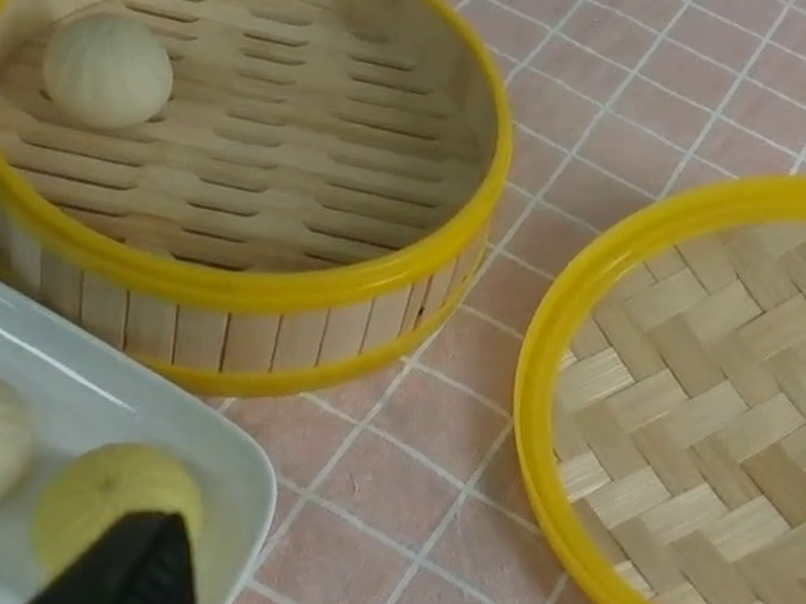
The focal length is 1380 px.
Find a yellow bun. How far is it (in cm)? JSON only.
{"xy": [122, 481], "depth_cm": 45.6}
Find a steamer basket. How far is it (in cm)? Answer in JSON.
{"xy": [245, 234], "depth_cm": 57.0}
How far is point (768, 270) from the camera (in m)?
0.592
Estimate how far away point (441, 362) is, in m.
0.573
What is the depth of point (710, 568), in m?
0.515
